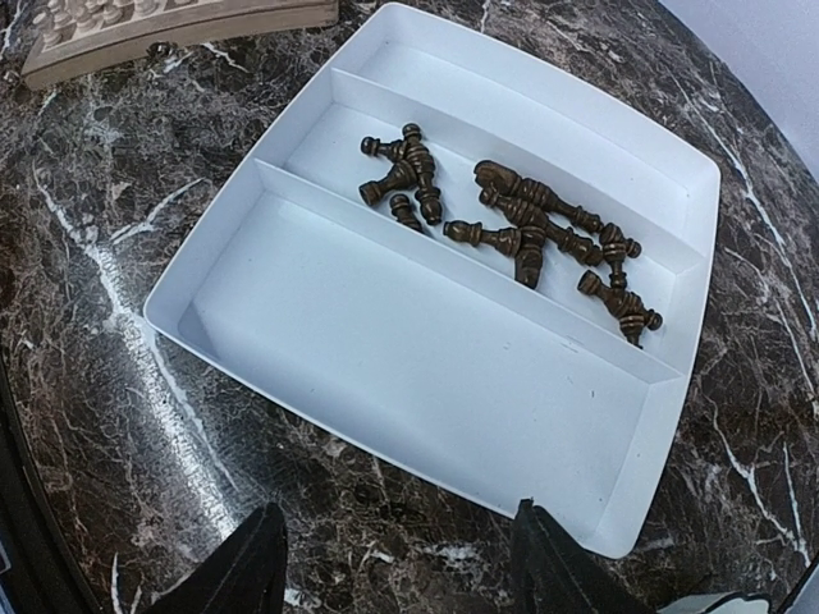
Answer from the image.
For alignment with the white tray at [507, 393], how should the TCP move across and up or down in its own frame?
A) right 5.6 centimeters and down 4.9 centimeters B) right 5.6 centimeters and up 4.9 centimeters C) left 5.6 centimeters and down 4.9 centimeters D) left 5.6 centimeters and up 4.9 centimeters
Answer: A)
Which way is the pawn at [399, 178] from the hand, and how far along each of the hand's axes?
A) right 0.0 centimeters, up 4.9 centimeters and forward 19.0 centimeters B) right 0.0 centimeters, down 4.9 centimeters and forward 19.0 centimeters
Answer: A)
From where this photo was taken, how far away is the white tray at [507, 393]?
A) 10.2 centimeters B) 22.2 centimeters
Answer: B)
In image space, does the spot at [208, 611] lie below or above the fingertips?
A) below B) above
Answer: A)
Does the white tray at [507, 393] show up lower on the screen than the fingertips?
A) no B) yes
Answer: A)
